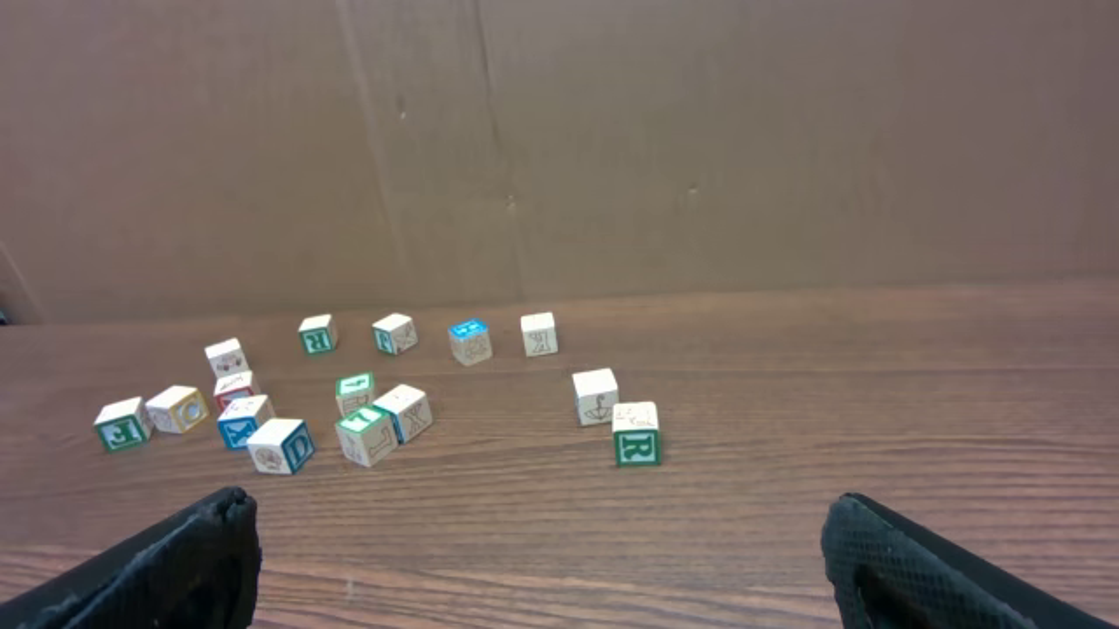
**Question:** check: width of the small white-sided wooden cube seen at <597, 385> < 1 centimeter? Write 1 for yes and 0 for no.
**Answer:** 0

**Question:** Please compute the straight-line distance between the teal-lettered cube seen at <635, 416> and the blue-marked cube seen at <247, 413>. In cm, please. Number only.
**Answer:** 30.9

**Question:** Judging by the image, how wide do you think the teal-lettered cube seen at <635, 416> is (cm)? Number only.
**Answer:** 2.9

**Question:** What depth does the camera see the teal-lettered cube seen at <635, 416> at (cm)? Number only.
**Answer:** 37.8

